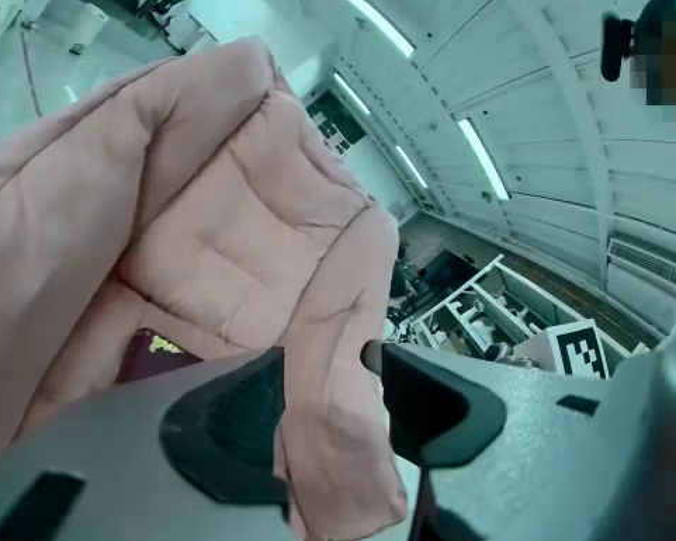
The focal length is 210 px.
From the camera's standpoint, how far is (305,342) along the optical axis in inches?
16.59

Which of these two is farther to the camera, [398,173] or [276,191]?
[398,173]

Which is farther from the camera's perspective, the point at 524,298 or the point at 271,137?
the point at 524,298

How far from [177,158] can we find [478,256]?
14.307 ft

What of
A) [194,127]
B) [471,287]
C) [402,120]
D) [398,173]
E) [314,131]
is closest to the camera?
[194,127]

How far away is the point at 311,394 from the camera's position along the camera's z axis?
13.16 inches

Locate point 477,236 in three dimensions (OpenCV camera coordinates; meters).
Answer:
(2.858, -0.631, 3.888)

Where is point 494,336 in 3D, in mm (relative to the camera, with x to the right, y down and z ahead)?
(1736, 777, 2069)

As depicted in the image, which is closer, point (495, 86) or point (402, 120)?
point (495, 86)

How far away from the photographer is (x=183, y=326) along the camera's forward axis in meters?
0.313

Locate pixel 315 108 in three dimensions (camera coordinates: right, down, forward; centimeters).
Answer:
(-55.9, -415.8, 451.7)

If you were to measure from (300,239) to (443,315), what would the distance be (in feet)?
9.709

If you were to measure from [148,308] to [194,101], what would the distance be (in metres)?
0.313

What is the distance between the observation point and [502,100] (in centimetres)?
148.3

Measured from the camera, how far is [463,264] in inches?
132.30

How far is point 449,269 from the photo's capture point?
3590 mm

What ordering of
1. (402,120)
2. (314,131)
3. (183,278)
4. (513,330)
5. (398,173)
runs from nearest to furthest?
(183,278)
(314,131)
(513,330)
(402,120)
(398,173)

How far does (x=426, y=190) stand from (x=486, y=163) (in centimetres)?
272.2

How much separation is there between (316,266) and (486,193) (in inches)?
132.04

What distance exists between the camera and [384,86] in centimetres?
307.7

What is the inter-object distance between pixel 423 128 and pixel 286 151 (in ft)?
13.902

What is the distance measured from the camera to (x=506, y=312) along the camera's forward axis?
6.453 feet

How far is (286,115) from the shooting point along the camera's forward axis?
12.97 inches
